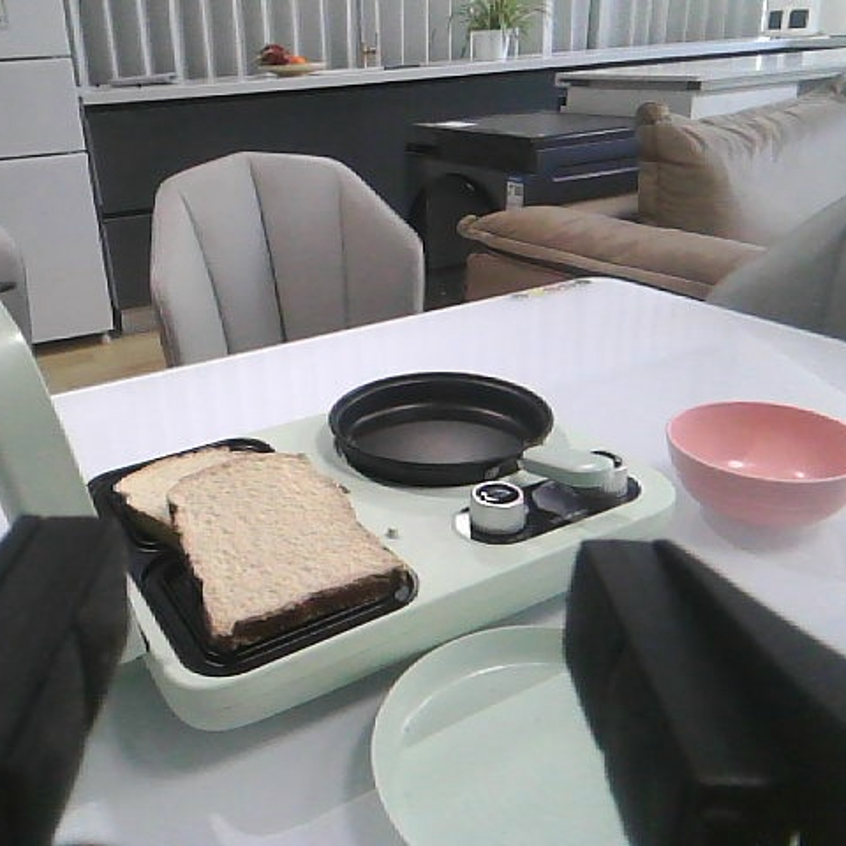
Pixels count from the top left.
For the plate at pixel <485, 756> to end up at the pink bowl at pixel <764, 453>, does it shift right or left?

right

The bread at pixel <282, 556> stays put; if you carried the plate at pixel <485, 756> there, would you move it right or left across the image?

left

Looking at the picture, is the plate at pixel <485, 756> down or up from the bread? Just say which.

down

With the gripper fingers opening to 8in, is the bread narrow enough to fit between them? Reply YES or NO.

YES

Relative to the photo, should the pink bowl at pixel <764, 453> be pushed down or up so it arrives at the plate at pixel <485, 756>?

down

